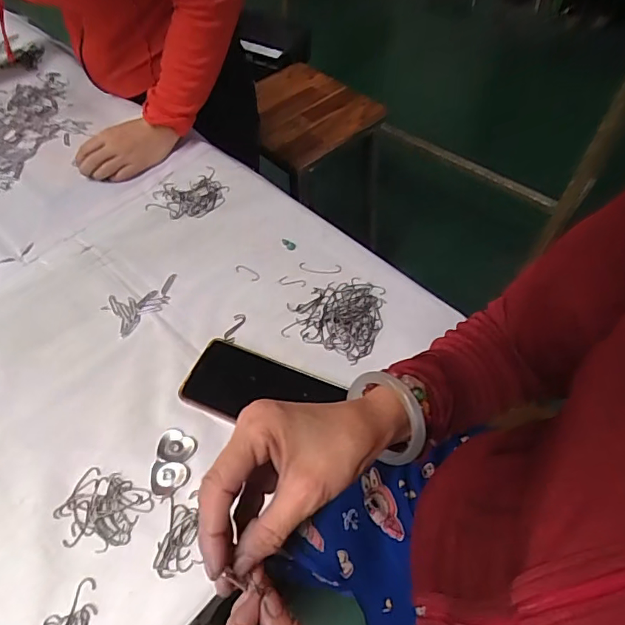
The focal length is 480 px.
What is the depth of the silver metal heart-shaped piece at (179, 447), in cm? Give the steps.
Opposite edges: (157, 445), (197, 445)
Physical span ≈ 3.9 cm
Span in pixels = 197 - 157 = 40 px
Distance = focal length × physical span / span in pixels = 480 × 3.9 / 40 = 46.8 cm
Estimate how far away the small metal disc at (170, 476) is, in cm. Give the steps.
Opposite edges: (150, 478), (189, 478)
Physical span ≈ 3.7 cm
Span in pixels = 189 - 150 = 39 px
Distance = focal length × physical span / span in pixels = 480 × 3.7 / 39 = 45.5 cm
